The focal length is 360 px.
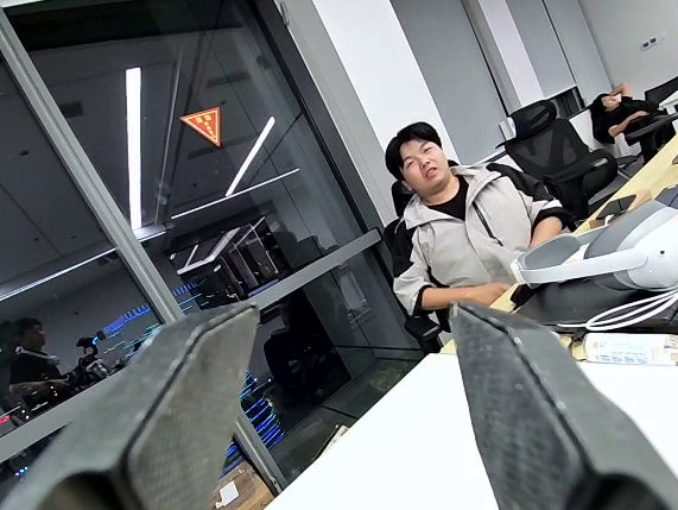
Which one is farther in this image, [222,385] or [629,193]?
[629,193]

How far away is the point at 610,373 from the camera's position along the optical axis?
0.417 metres

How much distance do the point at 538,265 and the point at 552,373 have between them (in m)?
0.704

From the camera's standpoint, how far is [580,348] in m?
0.498

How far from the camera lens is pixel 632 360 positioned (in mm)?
410

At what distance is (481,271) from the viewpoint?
3.520 ft

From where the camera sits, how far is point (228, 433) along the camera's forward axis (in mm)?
82

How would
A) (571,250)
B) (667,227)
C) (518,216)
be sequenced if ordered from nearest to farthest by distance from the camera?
(667,227)
(571,250)
(518,216)

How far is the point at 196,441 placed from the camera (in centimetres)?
6.8

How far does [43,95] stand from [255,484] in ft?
5.067

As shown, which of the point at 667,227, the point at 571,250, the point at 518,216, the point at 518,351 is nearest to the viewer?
the point at 518,351

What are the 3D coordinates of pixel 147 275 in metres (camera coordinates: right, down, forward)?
(-0.686, 0.076, 1.323)

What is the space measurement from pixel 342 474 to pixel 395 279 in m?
0.754

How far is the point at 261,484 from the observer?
4.262 ft

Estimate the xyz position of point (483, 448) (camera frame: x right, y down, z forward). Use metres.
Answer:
(0.033, 0.043, 0.077)

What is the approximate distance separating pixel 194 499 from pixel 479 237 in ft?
3.595

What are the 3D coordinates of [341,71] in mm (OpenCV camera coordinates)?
(13, -823, 1726)

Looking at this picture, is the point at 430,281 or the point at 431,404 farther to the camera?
the point at 430,281

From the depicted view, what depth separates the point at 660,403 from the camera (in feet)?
1.128

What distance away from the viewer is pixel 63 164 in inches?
51.51

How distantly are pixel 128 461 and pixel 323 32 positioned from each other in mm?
1937

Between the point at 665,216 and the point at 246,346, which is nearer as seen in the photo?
the point at 246,346

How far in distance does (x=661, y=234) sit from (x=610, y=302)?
0.116m
